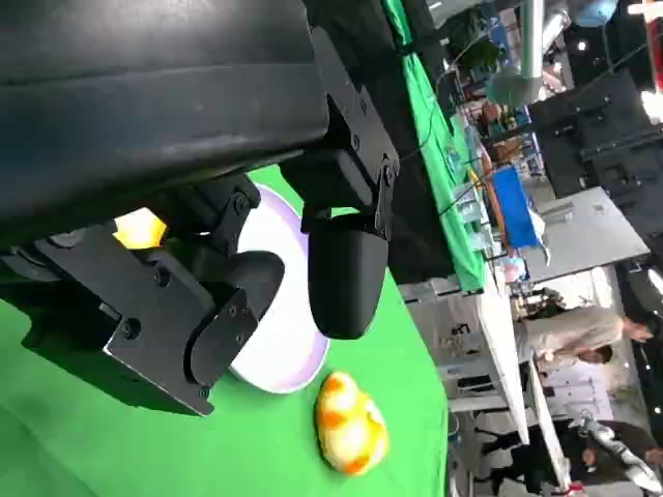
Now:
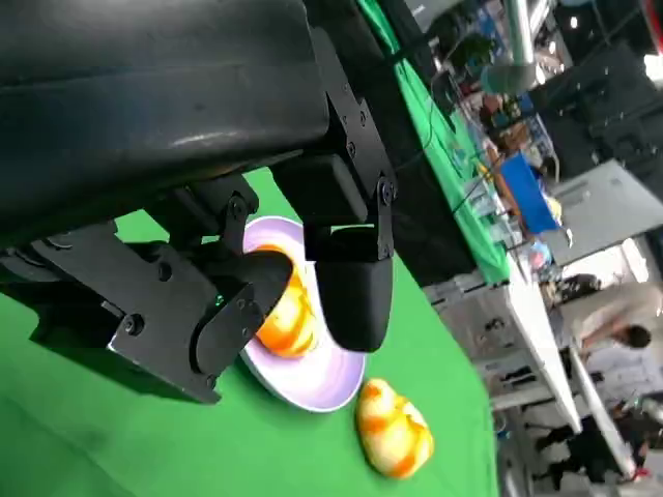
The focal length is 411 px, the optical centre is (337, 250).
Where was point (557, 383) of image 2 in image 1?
[513, 394]
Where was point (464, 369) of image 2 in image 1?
[428, 371]
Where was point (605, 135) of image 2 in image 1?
[595, 161]
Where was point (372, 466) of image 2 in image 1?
[325, 459]
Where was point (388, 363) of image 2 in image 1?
[356, 359]
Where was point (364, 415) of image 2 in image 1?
[324, 408]
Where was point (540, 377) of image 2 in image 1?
[498, 386]
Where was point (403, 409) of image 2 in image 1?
[364, 406]
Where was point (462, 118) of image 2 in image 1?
[461, 122]
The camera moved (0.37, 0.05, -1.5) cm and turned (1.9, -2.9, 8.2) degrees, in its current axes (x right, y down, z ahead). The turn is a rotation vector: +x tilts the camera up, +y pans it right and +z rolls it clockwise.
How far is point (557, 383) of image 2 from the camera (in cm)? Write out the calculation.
Match in image 1: (513, 394)
Lens distortion: small
With the camera's turn undone = (513, 394) rotated by (-1.9, 2.9, -8.2) degrees = (561, 384)
Parallax in x = 561 - 557 = 4 px, too small to triangulate
Estimated depth ≈ 154.0 cm
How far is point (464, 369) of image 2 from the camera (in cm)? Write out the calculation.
Match in image 1: (428, 371)
Lens distortion: small
With the camera's turn undone = (428, 371) rotated by (-1.9, 2.9, -8.2) degrees = (469, 372)
Parallax in x = 469 - 464 = 5 px, too small to triangulate
Estimated depth ≈ 77.9 cm
